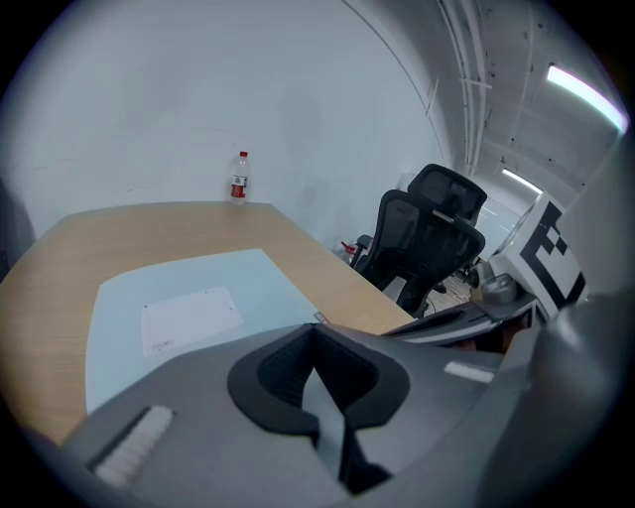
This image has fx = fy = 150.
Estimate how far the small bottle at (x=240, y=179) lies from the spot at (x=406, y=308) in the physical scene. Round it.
About 106 cm
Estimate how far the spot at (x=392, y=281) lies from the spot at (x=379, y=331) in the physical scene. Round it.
About 56 cm
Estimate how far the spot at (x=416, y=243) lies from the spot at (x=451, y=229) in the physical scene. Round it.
About 17 cm
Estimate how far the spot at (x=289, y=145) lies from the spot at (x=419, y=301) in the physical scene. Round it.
About 105 cm
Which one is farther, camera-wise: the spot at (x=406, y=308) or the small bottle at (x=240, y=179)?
The spot at (x=406, y=308)
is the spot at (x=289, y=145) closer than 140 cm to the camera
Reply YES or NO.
YES
